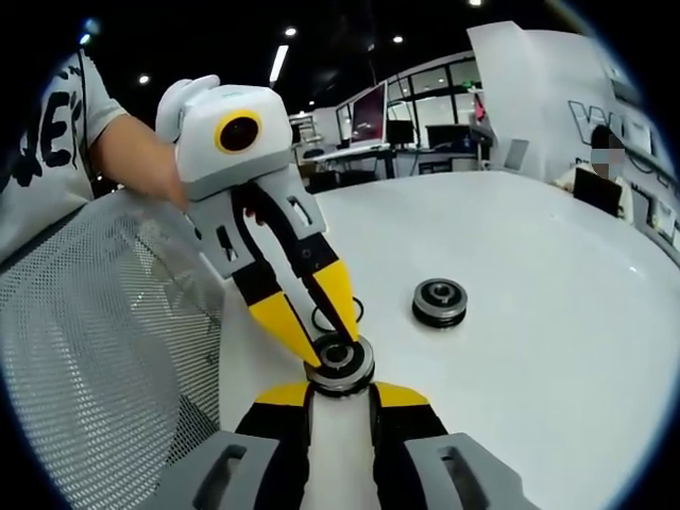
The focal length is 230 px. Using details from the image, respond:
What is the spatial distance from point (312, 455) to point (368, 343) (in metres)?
0.07

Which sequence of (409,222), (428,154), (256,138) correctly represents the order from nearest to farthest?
1. (256,138)
2. (409,222)
3. (428,154)

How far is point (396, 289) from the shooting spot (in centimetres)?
19.8

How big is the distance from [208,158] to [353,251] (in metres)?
0.21

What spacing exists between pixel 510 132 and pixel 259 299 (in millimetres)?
2372

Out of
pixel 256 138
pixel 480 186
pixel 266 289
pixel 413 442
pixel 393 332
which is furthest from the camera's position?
pixel 480 186

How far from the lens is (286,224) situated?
0.440ft

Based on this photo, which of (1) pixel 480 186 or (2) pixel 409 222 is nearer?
(2) pixel 409 222

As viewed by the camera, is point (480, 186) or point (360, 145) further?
point (360, 145)

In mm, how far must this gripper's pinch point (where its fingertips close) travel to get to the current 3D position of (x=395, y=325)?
56

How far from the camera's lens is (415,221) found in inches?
12.96

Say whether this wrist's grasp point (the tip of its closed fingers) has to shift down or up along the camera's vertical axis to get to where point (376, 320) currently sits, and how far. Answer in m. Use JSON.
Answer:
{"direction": "up", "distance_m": 0.024}

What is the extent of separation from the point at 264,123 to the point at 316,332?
5.73 inches

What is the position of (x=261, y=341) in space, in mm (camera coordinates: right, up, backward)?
(-64, -56, -168)

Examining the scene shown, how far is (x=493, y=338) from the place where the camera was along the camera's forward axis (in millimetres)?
132

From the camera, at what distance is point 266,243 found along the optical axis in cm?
34.1

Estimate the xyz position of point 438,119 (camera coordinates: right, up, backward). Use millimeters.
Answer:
(1424, 2246, -2534)

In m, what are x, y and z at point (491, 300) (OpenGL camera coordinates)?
(0.131, -0.025, -0.164)

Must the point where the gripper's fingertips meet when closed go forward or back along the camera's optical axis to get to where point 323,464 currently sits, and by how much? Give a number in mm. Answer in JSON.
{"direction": "back", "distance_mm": 41}

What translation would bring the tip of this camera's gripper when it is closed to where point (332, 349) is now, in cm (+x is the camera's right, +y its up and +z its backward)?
(-1.0, 1.5, -0.4)

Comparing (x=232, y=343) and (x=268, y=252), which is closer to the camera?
(x=232, y=343)

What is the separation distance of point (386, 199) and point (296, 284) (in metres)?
0.32

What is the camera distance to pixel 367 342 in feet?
0.43

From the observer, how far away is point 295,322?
0.12 metres

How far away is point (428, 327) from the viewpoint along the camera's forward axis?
154mm

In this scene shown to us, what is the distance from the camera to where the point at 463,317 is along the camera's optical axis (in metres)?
0.15

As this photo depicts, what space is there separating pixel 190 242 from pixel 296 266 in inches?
8.57
